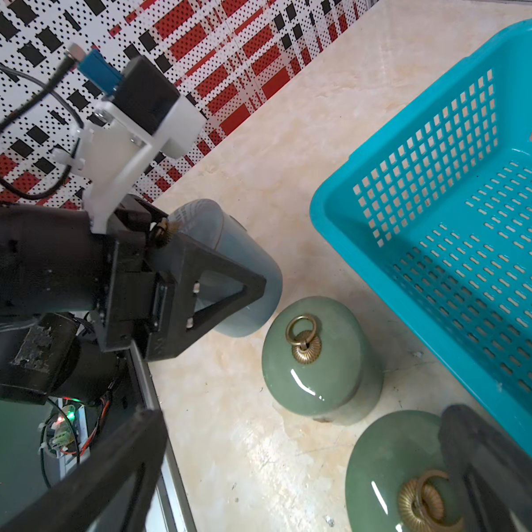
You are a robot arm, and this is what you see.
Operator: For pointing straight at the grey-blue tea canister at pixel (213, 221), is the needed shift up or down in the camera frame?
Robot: up
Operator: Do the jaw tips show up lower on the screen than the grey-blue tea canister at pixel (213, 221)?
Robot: yes
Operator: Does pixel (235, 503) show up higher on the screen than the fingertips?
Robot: no
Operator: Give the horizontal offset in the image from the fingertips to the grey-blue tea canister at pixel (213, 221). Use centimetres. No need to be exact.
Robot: left by 6
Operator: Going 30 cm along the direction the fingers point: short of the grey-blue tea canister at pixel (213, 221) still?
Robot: no
